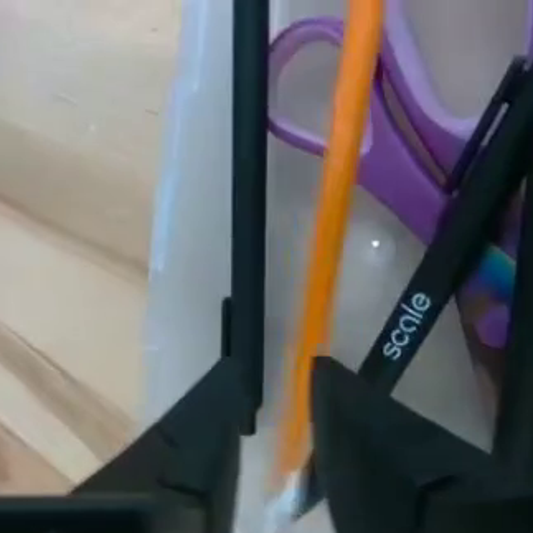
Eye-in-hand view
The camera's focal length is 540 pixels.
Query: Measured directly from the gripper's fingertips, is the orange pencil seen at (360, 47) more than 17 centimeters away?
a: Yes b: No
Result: b
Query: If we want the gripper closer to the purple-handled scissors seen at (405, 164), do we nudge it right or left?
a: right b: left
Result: a
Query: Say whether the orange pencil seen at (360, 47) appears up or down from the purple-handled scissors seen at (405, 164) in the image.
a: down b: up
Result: b
